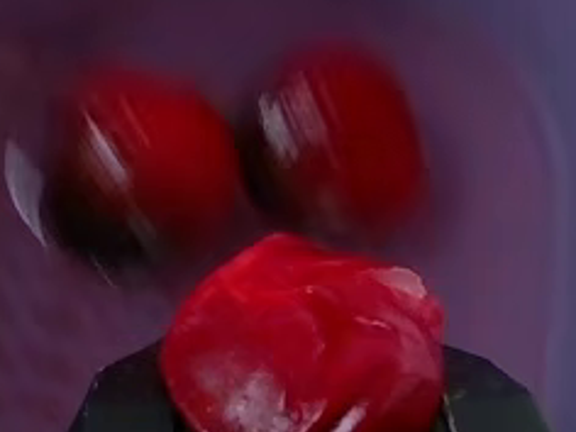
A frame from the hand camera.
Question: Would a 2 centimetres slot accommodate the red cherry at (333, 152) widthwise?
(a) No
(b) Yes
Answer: (a) No

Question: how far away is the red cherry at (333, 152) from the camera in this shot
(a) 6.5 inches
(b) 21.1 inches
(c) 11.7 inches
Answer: (a) 6.5 inches

